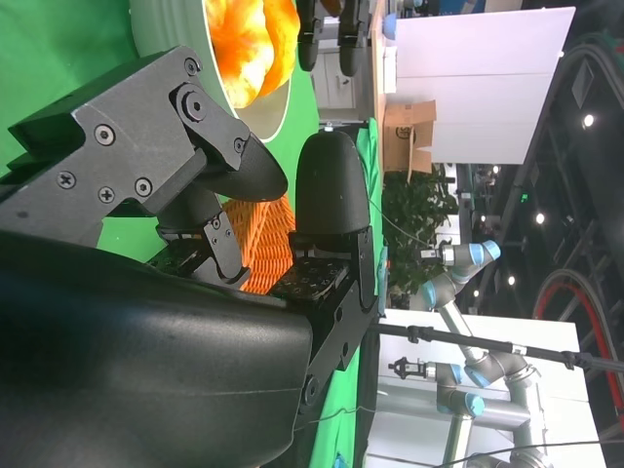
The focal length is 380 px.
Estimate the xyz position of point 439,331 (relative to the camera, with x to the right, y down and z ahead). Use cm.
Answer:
(30.3, 24.4, 93.2)

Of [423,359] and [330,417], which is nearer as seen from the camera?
[330,417]

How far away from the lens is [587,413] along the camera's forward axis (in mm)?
1750

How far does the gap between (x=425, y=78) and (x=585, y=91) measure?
2882 mm

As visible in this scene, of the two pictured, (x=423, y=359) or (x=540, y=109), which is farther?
(x=540, y=109)

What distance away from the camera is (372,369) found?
135.9 centimetres

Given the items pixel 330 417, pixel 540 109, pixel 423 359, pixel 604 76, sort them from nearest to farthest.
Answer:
pixel 330 417
pixel 423 359
pixel 540 109
pixel 604 76

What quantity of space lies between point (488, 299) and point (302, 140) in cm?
544.9

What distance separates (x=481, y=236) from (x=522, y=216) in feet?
2.088

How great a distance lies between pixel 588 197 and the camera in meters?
4.208

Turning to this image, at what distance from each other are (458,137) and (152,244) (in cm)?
263.4

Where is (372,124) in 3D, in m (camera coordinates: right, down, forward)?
(0.211, -0.408, 1.421)

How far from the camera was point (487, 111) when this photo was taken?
244.5cm

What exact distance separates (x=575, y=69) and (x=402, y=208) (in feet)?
8.045

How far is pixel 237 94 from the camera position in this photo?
0.327m

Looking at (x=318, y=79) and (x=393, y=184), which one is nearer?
(x=318, y=79)

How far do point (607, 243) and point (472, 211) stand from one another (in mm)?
1977

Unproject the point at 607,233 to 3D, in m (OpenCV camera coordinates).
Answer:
(2.834, 0.004, 3.643)

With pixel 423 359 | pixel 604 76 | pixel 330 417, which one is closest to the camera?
pixel 330 417

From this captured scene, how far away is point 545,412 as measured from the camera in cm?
157.5

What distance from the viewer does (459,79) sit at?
231.0 centimetres

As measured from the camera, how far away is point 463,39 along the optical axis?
2134mm

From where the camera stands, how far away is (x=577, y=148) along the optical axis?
4.262m
